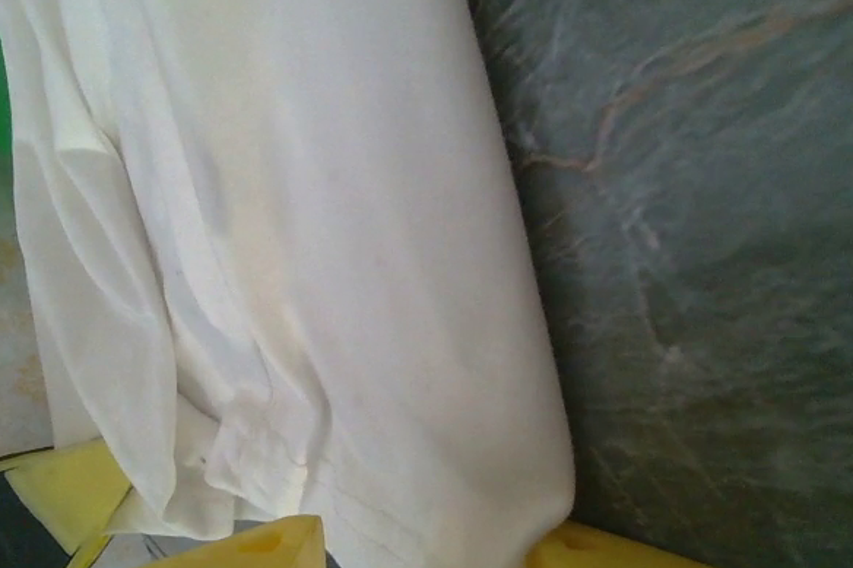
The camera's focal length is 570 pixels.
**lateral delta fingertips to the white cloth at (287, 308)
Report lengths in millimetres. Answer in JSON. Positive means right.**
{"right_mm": -27}

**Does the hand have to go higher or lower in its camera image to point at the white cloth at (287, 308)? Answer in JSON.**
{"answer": "up"}

